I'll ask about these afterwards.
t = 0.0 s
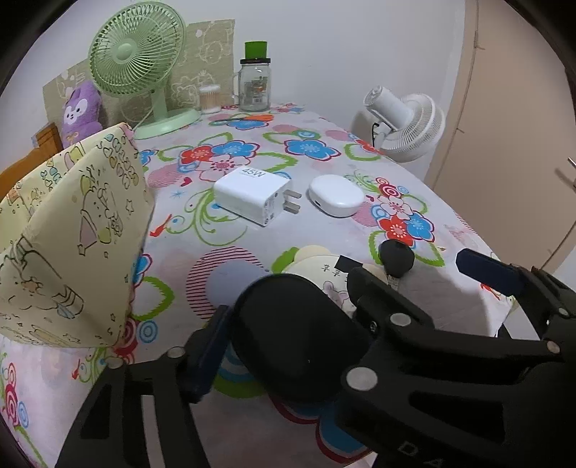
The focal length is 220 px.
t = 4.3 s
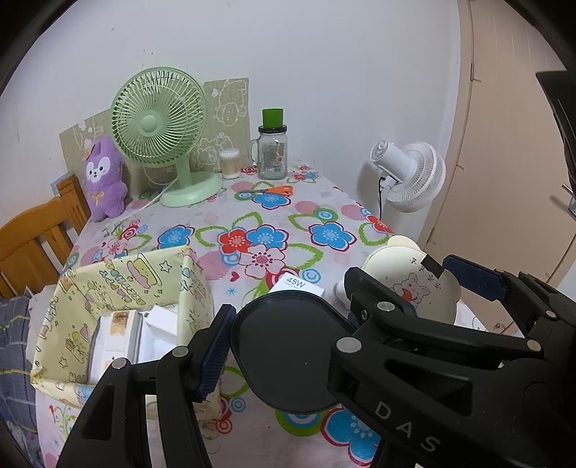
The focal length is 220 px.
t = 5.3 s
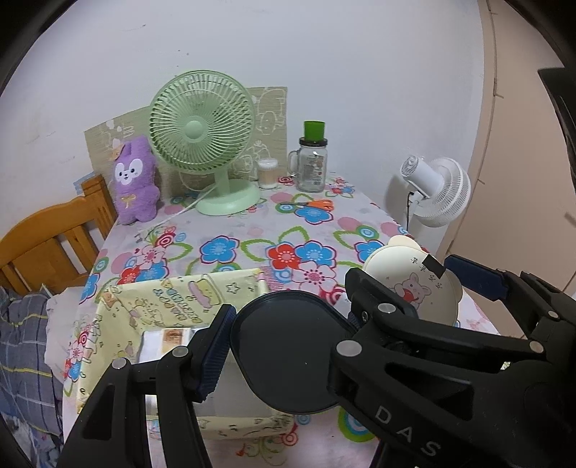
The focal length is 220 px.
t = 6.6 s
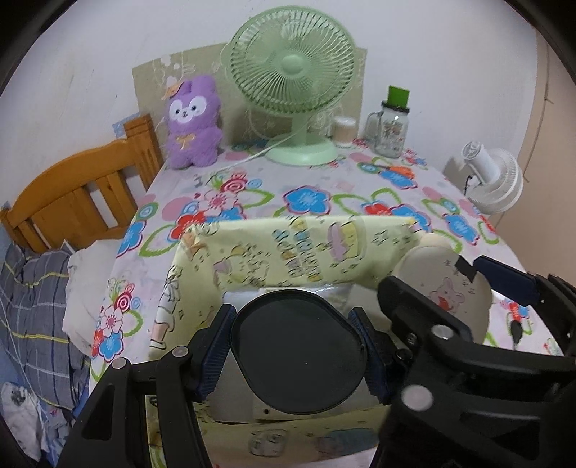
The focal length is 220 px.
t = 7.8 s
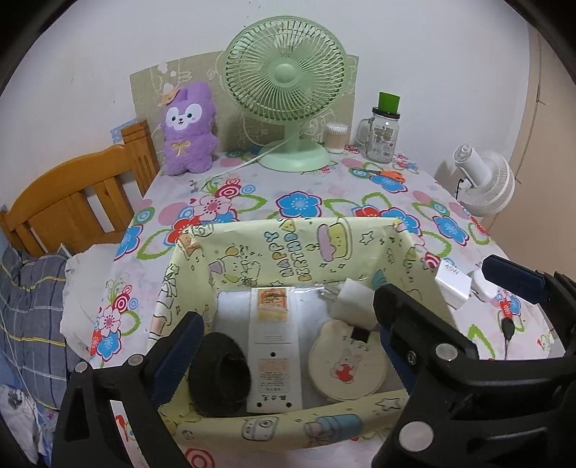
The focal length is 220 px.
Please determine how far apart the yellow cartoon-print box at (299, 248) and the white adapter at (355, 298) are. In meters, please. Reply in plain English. The yellow cartoon-print box at (299, 248) and the white adapter at (355, 298) are 0.067 m apart.
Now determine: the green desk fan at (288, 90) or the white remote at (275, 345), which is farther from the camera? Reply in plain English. Of the green desk fan at (288, 90) and the white remote at (275, 345), the one farther from the camera is the green desk fan.
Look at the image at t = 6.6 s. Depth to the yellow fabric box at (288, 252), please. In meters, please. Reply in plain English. The yellow fabric box at (288, 252) sits 0.181 m from the camera.
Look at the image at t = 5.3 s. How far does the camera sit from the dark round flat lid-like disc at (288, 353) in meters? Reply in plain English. The distance from the camera to the dark round flat lid-like disc at (288, 353) is 0.100 m.
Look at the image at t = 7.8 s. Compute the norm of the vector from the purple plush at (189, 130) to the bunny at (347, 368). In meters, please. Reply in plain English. Measured point to point, the purple plush at (189, 130) and the bunny at (347, 368) are 0.500 m apart.
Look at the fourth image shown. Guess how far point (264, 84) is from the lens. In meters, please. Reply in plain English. The distance from the camera to point (264, 84) is 0.280 m.
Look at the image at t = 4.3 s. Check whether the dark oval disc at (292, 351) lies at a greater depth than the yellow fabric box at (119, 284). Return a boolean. False
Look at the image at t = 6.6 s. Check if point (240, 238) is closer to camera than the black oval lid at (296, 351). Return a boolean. False
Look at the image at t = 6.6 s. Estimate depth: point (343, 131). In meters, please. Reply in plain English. Point (343, 131) appears at a camera distance of 0.481 m.
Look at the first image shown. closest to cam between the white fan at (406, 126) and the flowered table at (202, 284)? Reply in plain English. Comparing how far the white fan at (406, 126) and the flowered table at (202, 284) are from the camera, the nearer is the flowered table.
